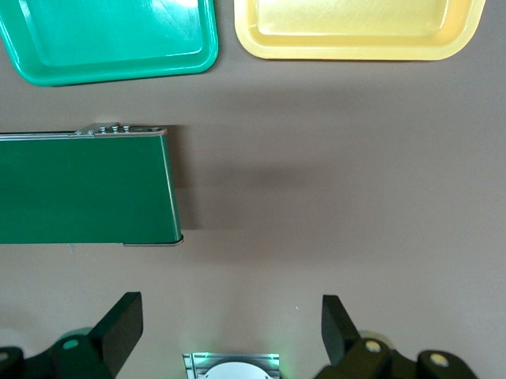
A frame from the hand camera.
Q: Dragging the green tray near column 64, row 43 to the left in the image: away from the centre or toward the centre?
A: Away from the centre.
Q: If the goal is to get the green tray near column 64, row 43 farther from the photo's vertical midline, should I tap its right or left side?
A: Right.
